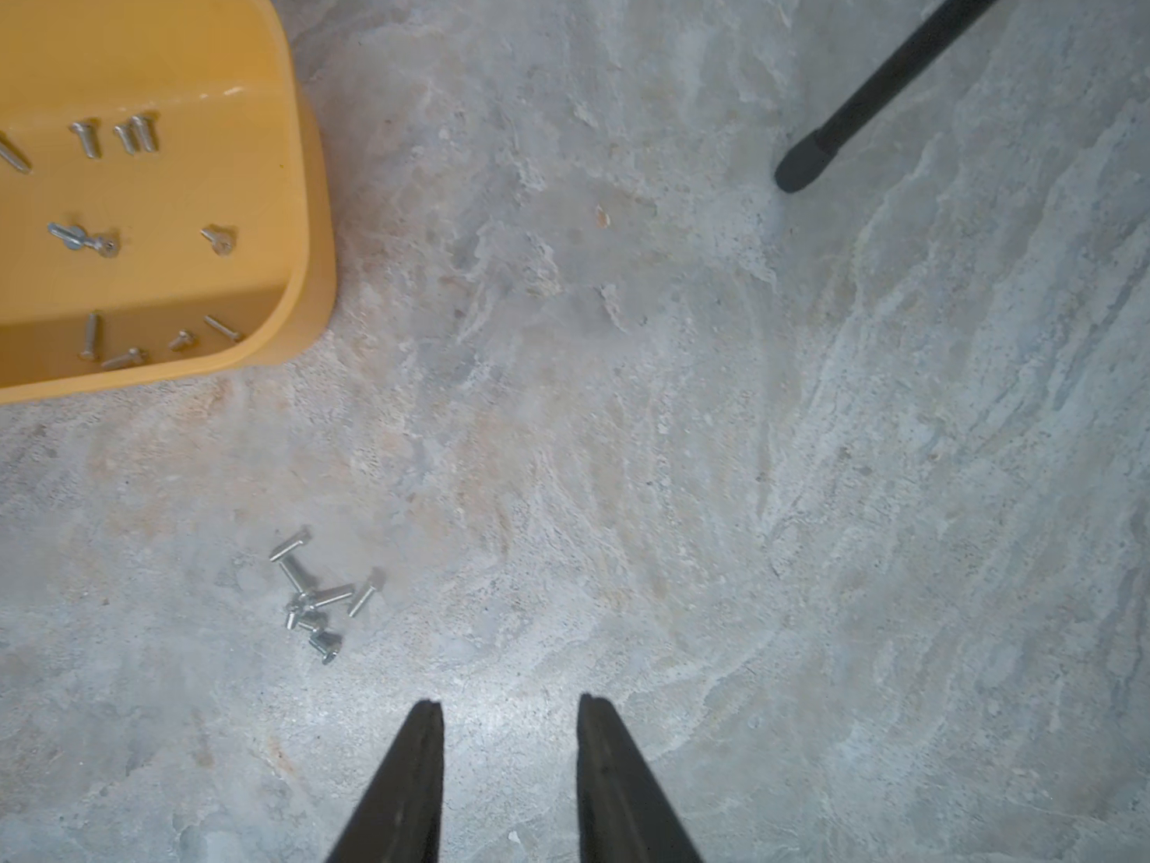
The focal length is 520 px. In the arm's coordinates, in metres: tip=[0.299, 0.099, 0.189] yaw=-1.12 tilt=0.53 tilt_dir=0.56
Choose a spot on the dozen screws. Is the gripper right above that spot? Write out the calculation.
Dozen screws: pixel (80, 239)
Where the gripper would land: (535, 547)
Offset right in the picture ≈ -0.247 m
Offset up in the picture ≈ 0.153 m
Picture right, in the arm's axes = (cos(yaw), sin(yaw)) = (cos(-1.12), sin(-1.12)) = (0.436, -0.900)
Picture up, in the arm's axes = (-sin(yaw), cos(yaw)) = (0.900, 0.436)
Move = offset right × picture right + offset up × picture up = -0.247 × (0.436, -0.900) + 0.153 × (0.900, 0.436) = (0.030, 0.289) m
Goal = tip + move = (0.299, 0.099) + (0.030, 0.289) = (0.329, 0.388) m
Distance to move = √(0.030² + 0.289²) = 0.291 m
Lined up (within 0.02 m)? 0.291 ≥ 0.02, so no
